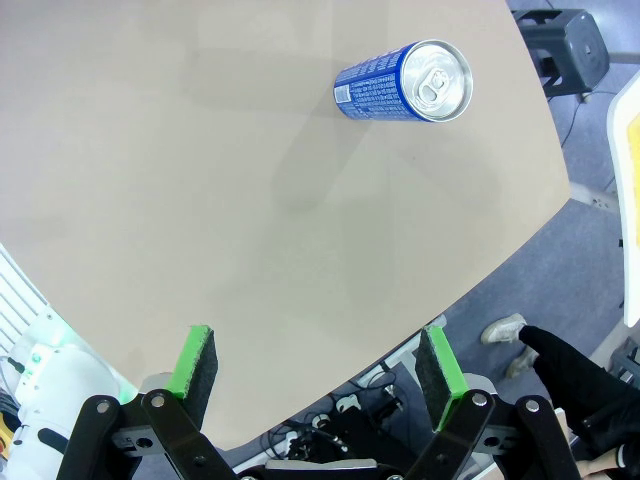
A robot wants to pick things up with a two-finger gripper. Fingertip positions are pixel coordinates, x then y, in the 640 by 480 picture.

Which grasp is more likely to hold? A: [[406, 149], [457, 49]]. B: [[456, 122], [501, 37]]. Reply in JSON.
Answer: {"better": "A", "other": "slips"}

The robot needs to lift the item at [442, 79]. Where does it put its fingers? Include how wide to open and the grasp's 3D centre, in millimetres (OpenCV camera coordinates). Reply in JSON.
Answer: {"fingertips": [[402, 32], [423, 136]], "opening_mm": 74, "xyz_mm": [62, -110, 222]}

